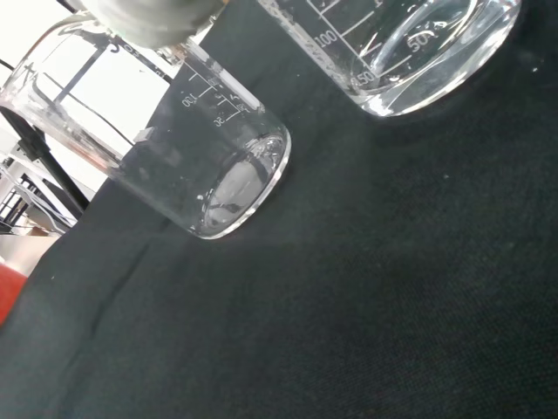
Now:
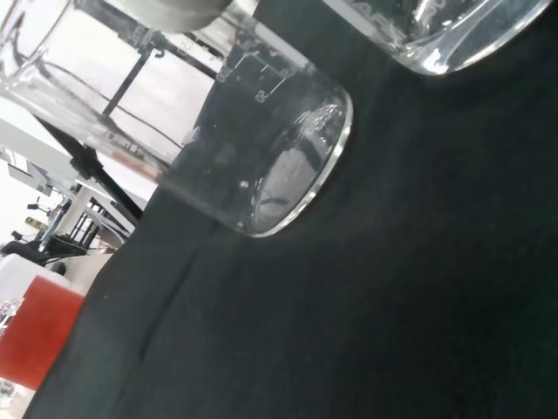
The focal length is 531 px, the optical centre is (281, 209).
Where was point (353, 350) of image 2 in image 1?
[273, 329]
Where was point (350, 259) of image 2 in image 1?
[278, 263]
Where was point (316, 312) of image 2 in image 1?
[249, 301]
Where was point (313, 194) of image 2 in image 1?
[253, 210]
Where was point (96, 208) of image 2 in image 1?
[26, 184]
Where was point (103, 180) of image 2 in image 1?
[49, 164]
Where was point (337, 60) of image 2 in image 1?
[283, 93]
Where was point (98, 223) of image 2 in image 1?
[28, 200]
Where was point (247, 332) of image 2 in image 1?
[191, 314]
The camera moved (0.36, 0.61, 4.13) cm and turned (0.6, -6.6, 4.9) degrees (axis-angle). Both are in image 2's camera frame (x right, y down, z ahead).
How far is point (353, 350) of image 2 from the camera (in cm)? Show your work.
In image 1: (273, 329)
Lens distortion: small
Corrected for the turn = (273, 329) rotated by (-0.6, 6.6, -4.9) degrees = (345, 333)
Shift in y = 333 − 350 = -17 px
Pixels from centre = 333 − 209 = 124 px
Depth = (focal length × move down − pixels from centre × move ahead) ÷ shift = (531 × 0.61 − 124 × 4.13) ÷ (-17) = (323.91 − 512.12) ÷ (-17) = -188.21 ÷ (-17) = 11.1 cm
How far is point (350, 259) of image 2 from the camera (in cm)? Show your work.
In image 1: (278, 263)
Lens distortion: small
Corrected for the turn = (278, 263) rotated by (-0.6, 6.6, -4.9) degrees = (344, 266)
Shift in y = 266 − 259 = 7 px, too small to triangulate
Depth ≈ 13.3 cm
